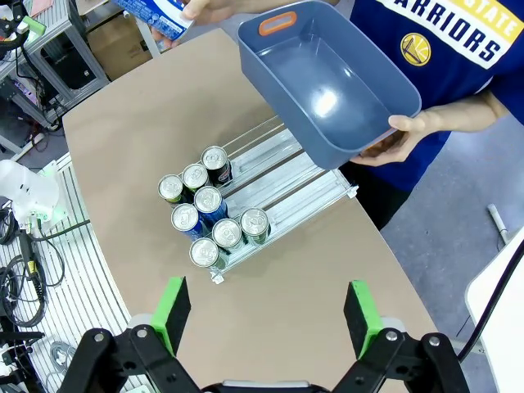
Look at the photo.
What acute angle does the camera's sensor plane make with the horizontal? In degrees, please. 17 deg
